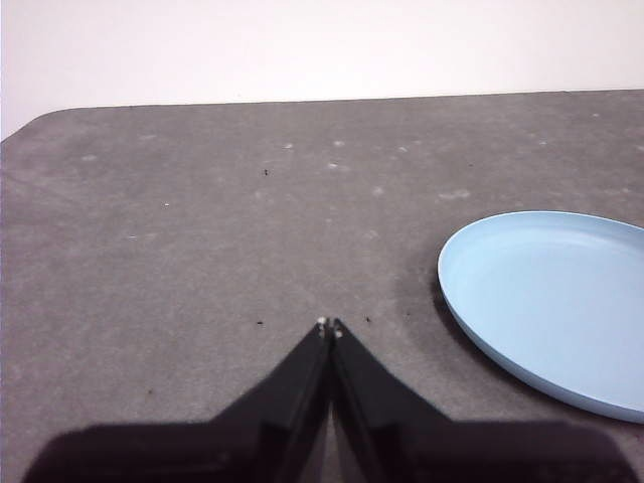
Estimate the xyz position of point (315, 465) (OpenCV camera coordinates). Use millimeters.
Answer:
(-3, 50, 103)

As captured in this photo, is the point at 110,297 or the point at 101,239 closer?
the point at 110,297

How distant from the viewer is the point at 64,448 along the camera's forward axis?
0.178 feet

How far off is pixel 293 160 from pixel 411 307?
0.930 ft

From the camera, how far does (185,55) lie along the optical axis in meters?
0.693

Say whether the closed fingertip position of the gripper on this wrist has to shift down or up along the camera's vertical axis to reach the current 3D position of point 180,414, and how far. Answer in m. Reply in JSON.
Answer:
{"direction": "down", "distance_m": 0.065}

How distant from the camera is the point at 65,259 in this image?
0.365 metres

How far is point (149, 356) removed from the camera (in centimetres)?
27.9

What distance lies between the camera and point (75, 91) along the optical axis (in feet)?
2.292

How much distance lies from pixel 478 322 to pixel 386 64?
0.553m

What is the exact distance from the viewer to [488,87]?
776 mm

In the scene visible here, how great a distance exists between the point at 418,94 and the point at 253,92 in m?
0.273

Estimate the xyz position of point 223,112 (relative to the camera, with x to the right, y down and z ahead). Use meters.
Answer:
(-0.160, -0.197, 0.693)

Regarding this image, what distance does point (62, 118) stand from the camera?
66.7 centimetres

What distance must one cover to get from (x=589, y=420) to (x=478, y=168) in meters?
0.333

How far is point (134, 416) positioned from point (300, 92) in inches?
23.74

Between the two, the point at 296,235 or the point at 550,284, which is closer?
the point at 550,284

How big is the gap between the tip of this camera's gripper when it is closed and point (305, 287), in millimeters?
205

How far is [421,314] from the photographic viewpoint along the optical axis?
313 millimetres

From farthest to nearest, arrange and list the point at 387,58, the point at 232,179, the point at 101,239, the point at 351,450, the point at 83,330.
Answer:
the point at 387,58 → the point at 232,179 → the point at 101,239 → the point at 83,330 → the point at 351,450

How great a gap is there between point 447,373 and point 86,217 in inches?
13.54

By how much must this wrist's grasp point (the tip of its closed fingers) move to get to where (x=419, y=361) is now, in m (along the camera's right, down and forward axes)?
(0.054, 0.046, 0.145)

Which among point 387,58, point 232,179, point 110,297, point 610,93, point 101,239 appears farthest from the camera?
point 610,93

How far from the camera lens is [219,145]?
579 millimetres

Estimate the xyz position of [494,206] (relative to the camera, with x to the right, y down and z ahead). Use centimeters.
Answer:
(16.1, -3.5, 44.6)

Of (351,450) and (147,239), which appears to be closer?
(351,450)

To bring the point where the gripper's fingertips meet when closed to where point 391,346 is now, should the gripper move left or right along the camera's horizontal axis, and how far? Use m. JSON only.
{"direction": "right", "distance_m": 0.039}
